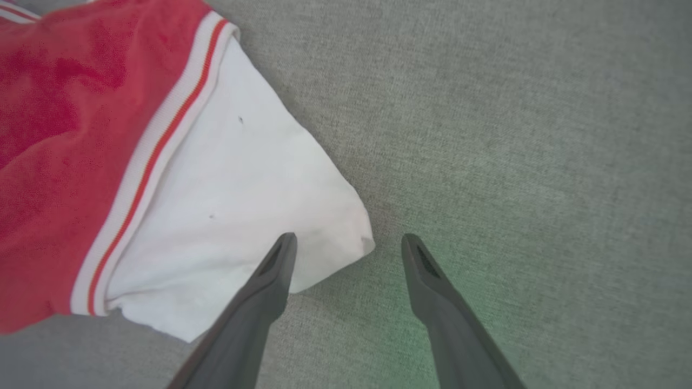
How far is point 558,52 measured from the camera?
11.7 centimetres

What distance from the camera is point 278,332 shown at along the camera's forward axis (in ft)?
0.424

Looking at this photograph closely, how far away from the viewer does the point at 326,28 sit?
0.424 ft

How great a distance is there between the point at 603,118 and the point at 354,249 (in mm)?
124

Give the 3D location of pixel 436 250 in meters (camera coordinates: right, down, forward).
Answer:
(0.040, 0.016, 0.119)

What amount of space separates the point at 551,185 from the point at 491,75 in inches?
2.19

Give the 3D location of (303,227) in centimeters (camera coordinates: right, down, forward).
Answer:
(-2.0, 0.6, 12.1)

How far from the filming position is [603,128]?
113mm

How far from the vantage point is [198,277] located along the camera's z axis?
0.413ft

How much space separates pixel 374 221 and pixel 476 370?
0.073m

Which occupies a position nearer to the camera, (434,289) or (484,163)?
(434,289)

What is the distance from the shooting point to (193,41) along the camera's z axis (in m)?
0.122

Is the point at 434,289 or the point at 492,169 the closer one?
the point at 434,289

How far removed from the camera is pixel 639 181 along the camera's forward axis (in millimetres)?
110

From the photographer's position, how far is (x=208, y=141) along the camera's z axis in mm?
127

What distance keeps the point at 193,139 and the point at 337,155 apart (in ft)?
0.230

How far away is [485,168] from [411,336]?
82mm

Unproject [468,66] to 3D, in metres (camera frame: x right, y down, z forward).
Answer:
(0.055, -0.068, 0.120)

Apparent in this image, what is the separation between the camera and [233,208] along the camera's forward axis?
12.6cm

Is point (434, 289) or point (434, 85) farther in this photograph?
point (434, 85)

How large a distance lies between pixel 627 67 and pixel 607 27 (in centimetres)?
2.1
